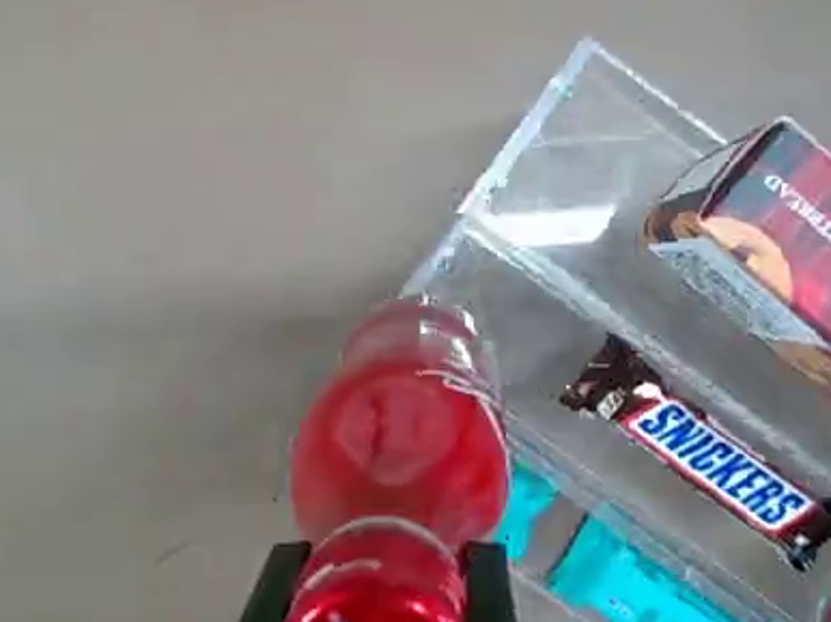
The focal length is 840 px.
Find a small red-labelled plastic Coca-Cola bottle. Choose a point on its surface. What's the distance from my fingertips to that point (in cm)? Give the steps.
Where the fingertips would meet: at (394, 577), depth: about 15.6 cm
Small red-labelled plastic Coca-Cola bottle: at (401, 455), depth: about 16.5 cm
Ahead = object depth - fingertip depth = 16.5 - 15.6 = 0.9 cm
Right of the fingertips: about 0.1 cm
Down from the fingertips: about -2.1 cm
Total distance = sqrt(ahead^2 + right^2 + down^2) = sqrt(0.9^2 + 0.1^2 + (-2.1)^2) = 2.3 cm
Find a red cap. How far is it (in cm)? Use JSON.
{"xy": [377, 616], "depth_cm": 11.5}
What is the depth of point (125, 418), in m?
0.478
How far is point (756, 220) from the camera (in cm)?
23.6
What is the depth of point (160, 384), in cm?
47.6
